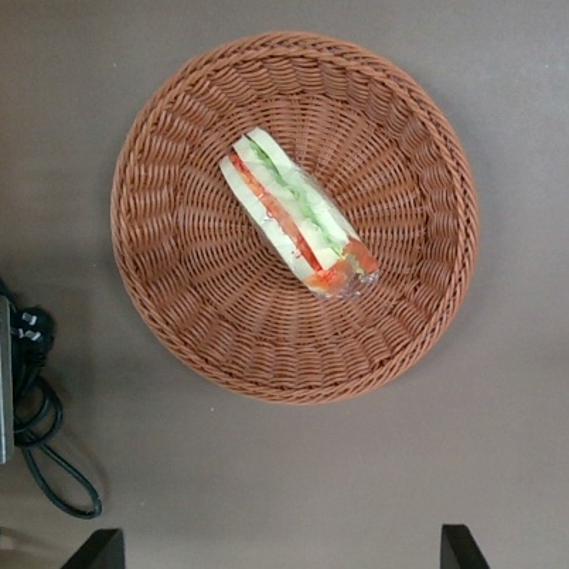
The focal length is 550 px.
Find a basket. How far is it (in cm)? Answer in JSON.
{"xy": [207, 285], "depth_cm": 48.8}
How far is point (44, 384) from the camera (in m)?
0.523
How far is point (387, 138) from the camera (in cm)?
45.8
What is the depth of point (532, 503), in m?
0.568
